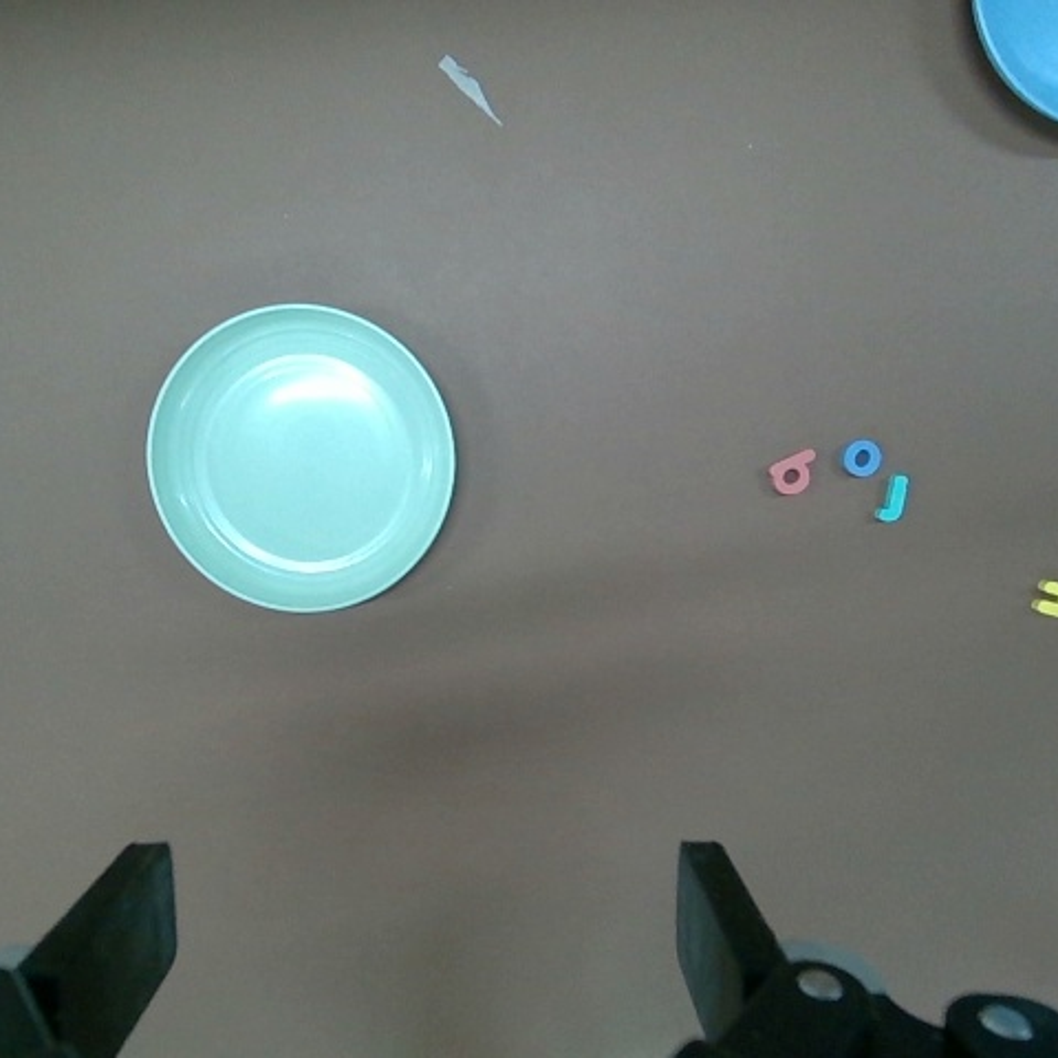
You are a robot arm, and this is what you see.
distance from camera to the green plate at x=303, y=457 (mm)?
That's 567 millimeters.
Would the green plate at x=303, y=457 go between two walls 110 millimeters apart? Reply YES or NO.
NO
